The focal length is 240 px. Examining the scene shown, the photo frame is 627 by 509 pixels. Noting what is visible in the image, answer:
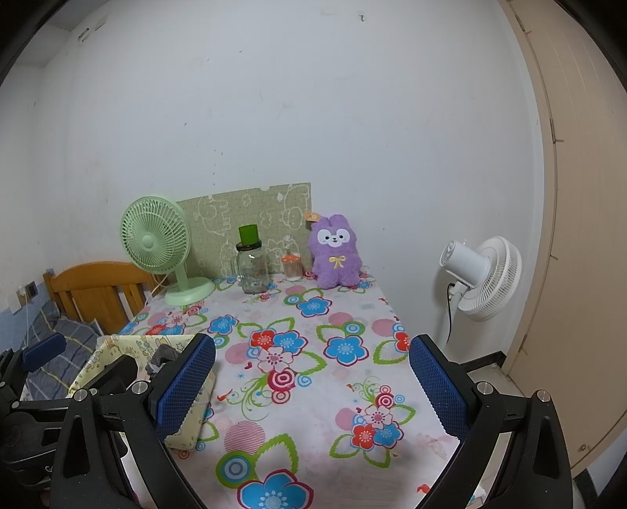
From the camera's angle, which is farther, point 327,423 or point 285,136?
point 285,136

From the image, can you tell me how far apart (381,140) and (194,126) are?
596 millimetres

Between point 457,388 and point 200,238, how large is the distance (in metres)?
0.812

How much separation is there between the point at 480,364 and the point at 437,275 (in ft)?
2.468

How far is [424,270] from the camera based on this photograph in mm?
814

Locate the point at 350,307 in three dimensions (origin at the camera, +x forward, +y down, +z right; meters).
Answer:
(0.554, 0.091, 0.090)

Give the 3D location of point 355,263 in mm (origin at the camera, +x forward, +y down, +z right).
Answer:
(656, -14, 121)

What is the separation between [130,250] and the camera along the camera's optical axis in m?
0.517

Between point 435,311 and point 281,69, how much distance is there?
40.94 inches

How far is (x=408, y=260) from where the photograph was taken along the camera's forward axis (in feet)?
2.617

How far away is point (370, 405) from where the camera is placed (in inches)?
11.67

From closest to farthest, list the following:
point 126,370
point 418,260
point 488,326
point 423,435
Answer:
point 126,370, point 423,435, point 418,260, point 488,326

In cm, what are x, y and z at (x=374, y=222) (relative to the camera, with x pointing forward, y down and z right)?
(74.9, -14.6, 20.3)

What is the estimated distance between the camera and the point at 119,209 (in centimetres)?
68.0

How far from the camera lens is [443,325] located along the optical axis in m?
0.910

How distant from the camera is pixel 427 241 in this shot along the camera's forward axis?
0.776m

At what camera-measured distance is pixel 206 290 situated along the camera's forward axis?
683 mm

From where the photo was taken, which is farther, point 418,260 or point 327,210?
point 418,260

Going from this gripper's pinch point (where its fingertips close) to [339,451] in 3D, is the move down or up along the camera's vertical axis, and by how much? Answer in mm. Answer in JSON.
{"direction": "down", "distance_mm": 187}

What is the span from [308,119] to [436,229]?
561 millimetres

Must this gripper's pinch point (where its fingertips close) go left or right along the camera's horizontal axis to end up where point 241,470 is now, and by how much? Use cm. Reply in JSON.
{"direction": "left", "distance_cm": 8.6}

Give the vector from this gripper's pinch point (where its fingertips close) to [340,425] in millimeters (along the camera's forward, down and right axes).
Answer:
(142, 172, 37)

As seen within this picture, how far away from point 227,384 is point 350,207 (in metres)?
0.597

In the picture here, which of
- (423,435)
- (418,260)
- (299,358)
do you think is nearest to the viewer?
(423,435)

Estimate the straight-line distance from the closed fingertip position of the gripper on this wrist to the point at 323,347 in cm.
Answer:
32.2

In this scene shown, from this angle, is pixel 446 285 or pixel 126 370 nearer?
pixel 126 370

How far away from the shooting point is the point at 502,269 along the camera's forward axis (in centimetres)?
52.7
